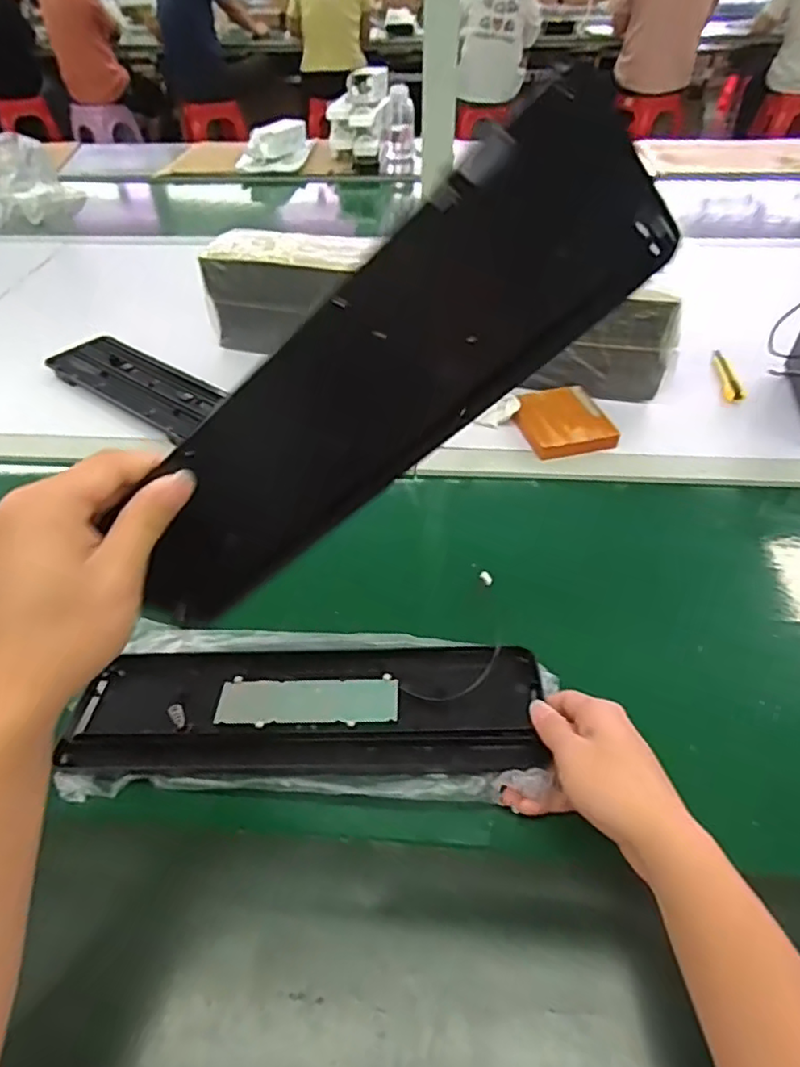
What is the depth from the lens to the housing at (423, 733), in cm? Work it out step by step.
Edges: (53, 754), (550, 754)
True size parallel to the image plane ≈ 38.7 cm
Size in pixels = 550 − 53 = 497 px
Focal length ≈ 610 px
Depth = focal length × true size / size in pixels = 610 × 38.7 / 497 = 47.5 cm
